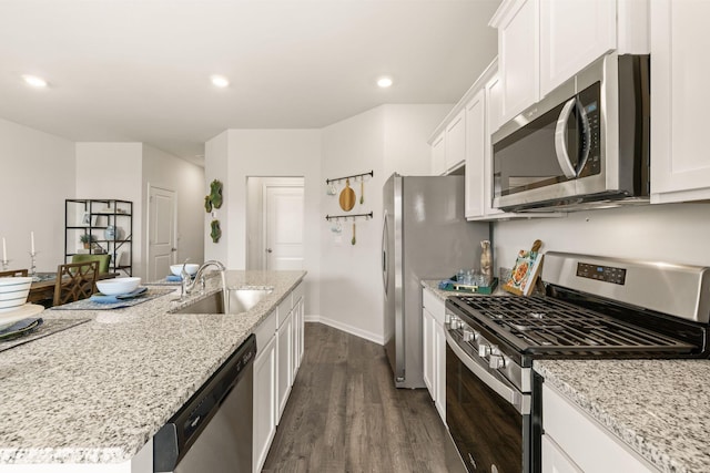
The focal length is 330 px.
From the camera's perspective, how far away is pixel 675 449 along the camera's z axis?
1.74 feet

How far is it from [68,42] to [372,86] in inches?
96.3

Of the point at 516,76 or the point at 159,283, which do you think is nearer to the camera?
the point at 516,76

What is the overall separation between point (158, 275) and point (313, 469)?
16.8 ft

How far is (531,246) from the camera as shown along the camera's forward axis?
2.03 meters

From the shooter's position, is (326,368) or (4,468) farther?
(326,368)

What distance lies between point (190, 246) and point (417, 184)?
19.0 feet

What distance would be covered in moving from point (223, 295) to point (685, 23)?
2.29 meters

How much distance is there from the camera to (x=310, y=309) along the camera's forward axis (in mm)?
4574

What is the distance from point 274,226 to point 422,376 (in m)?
3.72

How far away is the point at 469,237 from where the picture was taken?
2.50 m

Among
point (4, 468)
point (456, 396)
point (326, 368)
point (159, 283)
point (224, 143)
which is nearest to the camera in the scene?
point (4, 468)

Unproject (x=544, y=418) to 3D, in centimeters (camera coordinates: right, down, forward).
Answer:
(51, 49, 89)

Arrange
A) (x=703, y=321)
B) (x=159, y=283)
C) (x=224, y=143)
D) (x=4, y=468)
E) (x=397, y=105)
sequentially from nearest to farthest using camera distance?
(x=4, y=468)
(x=703, y=321)
(x=159, y=283)
(x=397, y=105)
(x=224, y=143)

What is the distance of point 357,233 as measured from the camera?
401cm

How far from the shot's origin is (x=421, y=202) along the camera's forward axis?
2.48 meters

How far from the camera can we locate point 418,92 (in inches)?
133

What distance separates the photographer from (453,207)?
2.49 meters

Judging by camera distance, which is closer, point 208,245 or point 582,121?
point 582,121

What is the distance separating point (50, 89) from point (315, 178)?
2868 millimetres

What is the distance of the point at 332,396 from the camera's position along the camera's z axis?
2.41 metres

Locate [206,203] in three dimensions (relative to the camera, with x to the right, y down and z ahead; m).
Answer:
(-2.16, -0.49, 4.81)

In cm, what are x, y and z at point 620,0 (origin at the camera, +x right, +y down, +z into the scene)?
(77, -68, 95)
